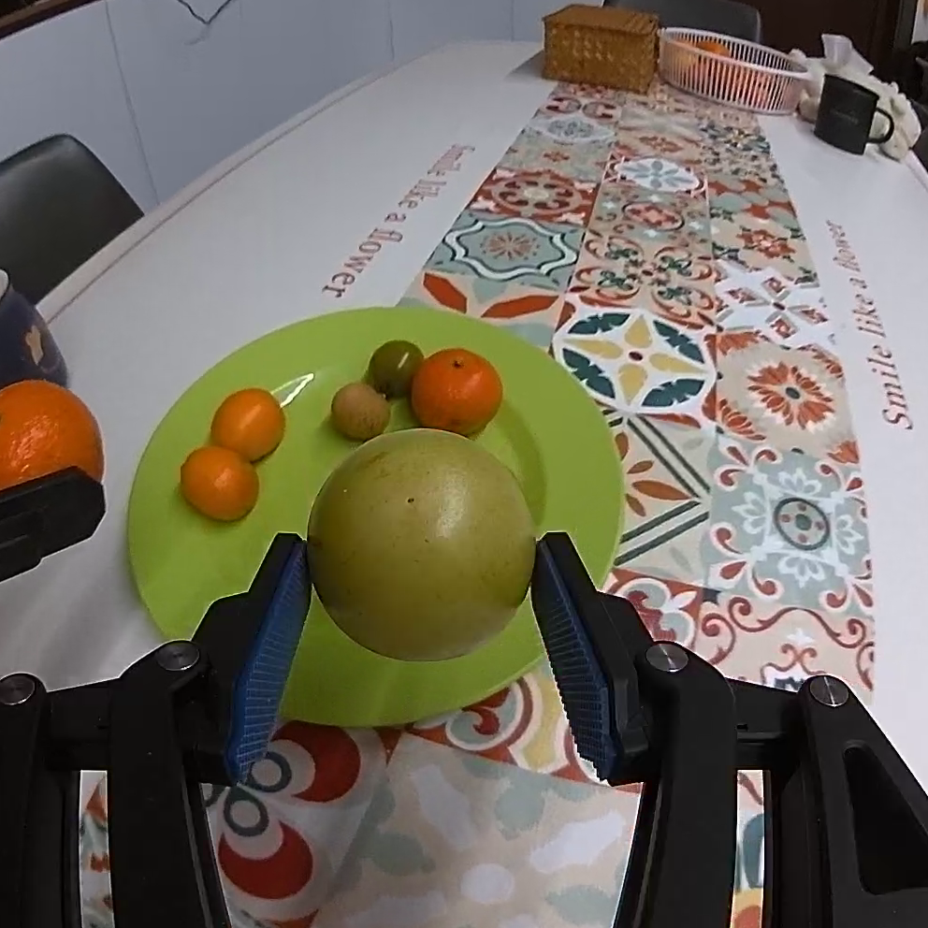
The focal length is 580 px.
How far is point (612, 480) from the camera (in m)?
0.23
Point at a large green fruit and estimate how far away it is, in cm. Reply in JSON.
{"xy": [420, 526], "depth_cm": 9.9}
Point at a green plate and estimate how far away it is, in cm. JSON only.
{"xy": [550, 433], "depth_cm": 25.7}
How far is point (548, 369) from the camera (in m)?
0.28
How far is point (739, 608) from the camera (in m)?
0.20
